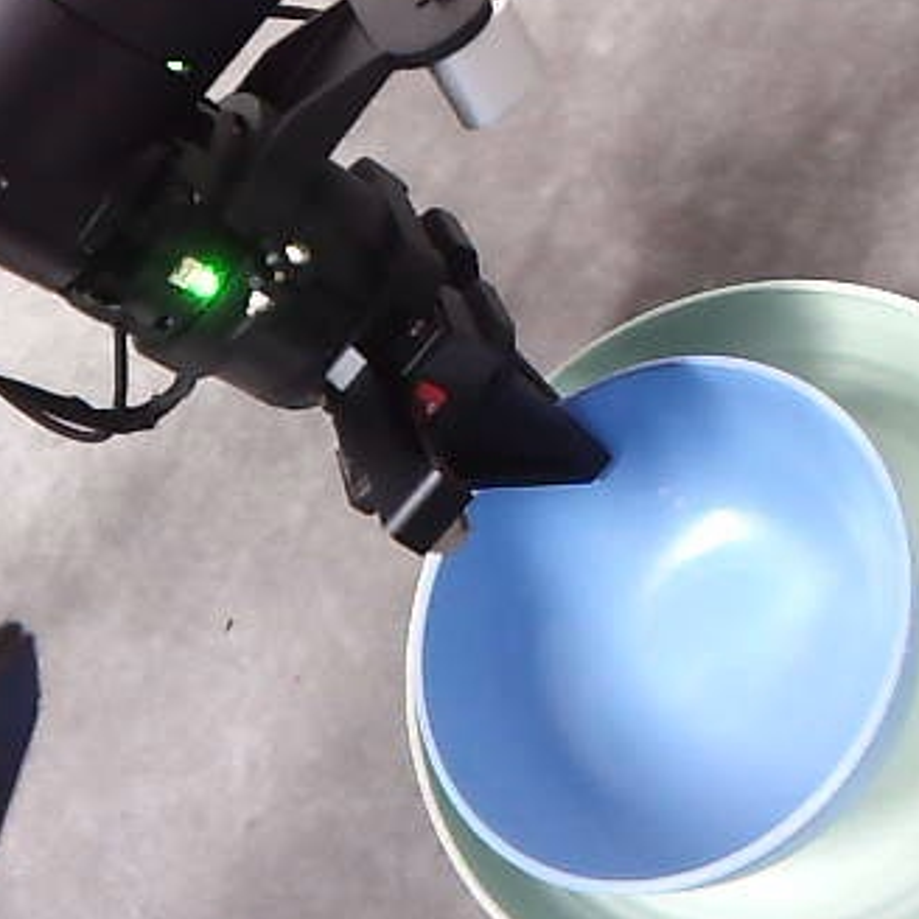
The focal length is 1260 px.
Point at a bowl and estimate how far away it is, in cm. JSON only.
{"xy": [662, 648], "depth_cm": 34.8}
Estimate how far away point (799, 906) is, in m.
0.31
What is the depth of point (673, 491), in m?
0.35
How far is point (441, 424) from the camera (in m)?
0.30
